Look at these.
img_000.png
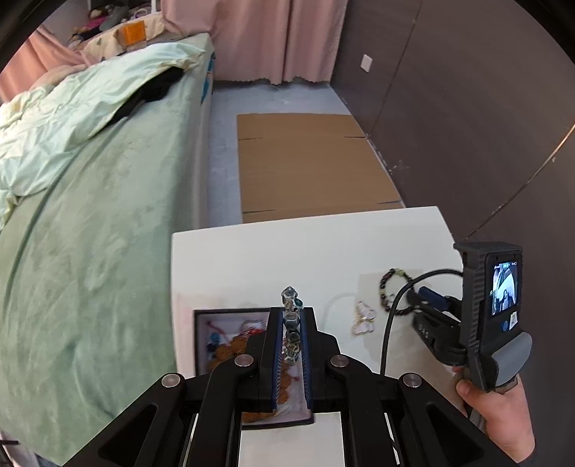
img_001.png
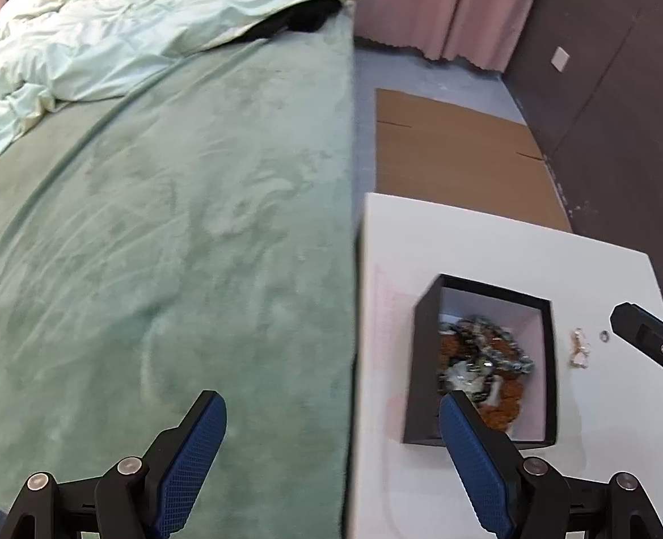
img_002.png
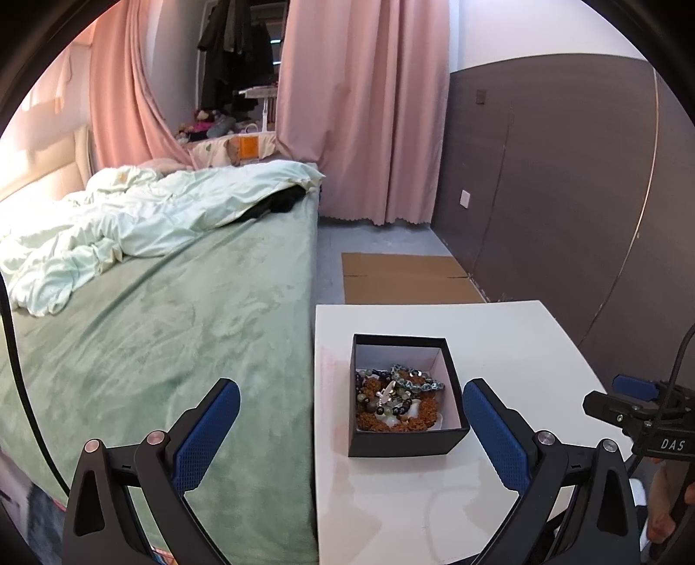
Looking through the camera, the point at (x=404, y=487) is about 7.9 inches away.
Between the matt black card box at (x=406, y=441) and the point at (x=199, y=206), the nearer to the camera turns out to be the matt black card box at (x=406, y=441).
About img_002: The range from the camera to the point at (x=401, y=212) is 67.6 inches.
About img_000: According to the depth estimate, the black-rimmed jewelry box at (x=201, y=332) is 8.0 inches from the camera.
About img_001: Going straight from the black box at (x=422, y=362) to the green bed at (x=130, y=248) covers 10.8 inches.
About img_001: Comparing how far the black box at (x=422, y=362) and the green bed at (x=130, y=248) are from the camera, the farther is the green bed.
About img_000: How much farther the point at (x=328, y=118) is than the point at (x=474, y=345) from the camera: 43.4 inches.
